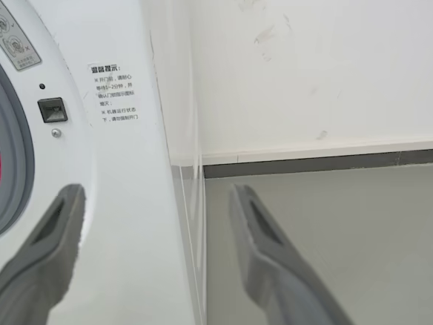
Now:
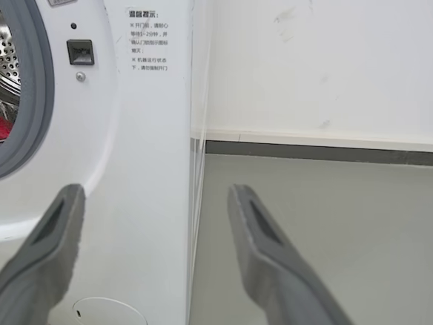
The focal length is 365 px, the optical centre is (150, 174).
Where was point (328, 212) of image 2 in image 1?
[337, 224]
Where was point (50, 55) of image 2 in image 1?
[24, 116]
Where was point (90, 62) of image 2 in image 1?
[64, 118]
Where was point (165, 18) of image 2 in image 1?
[127, 70]
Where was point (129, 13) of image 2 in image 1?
[91, 70]
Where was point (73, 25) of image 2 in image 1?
[41, 86]
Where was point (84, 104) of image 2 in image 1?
[64, 158]
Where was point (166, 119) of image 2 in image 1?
[145, 164]
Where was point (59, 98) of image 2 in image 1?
[39, 155]
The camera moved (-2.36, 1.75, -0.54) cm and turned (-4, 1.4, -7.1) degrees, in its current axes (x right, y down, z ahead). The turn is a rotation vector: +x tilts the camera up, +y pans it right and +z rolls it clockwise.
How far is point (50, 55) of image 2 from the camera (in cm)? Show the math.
In image 1: (24, 116)
Lens distortion: small
With the camera's turn undone = (24, 116) rotated by (4, -1.4, 7.1) degrees = (22, 73)
Shift in x = 22 - 50 = -28 px
Pixels from centre = 22 - 150 = -128 px
Depth = (focal length * move right - pixels from centre * move ahead) / shift = (365 * (-2.36) - (-128) * (-0.54)) / (-28) = (-861.4 - 69.12) / (-28) = -930.52 / (-28) = 33.2 cm
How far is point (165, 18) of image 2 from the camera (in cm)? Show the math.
In image 1: (127, 70)
Lens distortion: small
With the camera's turn undone = (127, 70) rotated by (4, -1.4, 7.1) degrees = (132, 39)
Shift in x = 132 - 165 = -33 px
Pixels from centre = 132 - 150 = -18 px
Depth = (focal length * move right - pixels from centre * move ahead) / shift = (365 * (-2.36) - (-18) * (-0.54)) / (-33) = (-861.4 - 9.72) / (-33) = -871.12 / (-33) = 26.4 cm
